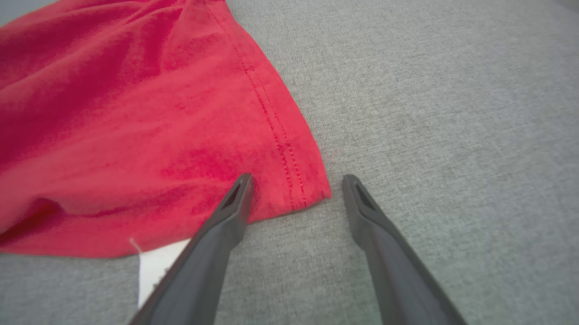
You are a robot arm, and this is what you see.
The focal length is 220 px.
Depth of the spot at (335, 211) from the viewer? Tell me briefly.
92 mm or so.
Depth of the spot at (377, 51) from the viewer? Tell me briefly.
143 mm or so.
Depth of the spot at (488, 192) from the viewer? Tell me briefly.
90 mm or so.
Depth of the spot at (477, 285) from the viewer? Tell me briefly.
76 mm or so.
